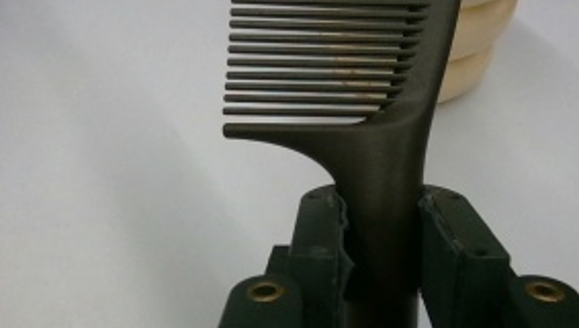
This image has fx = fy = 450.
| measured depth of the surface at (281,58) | 9.9 cm |
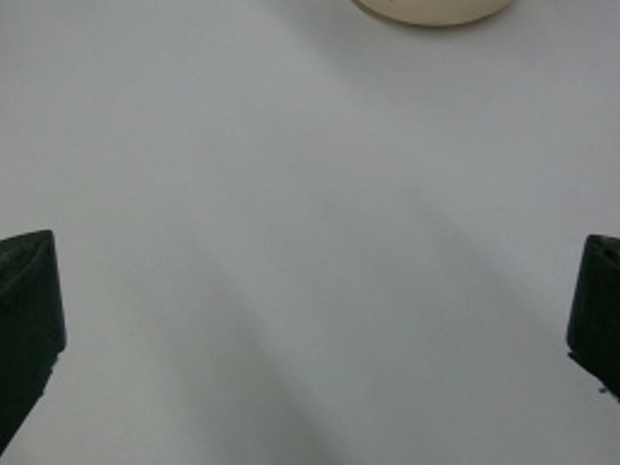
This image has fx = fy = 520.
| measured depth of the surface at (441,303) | 19.7 cm |
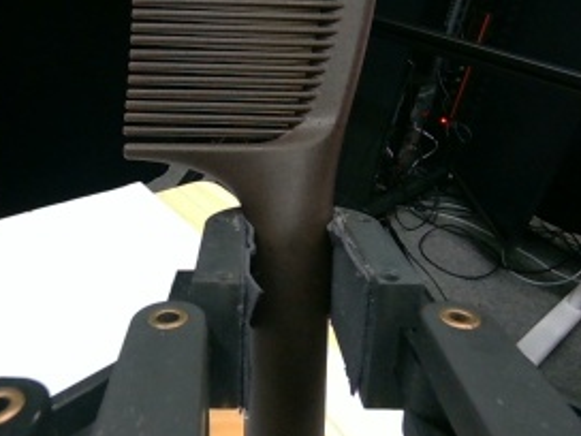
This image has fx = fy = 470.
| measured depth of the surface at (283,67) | 9.6 cm |
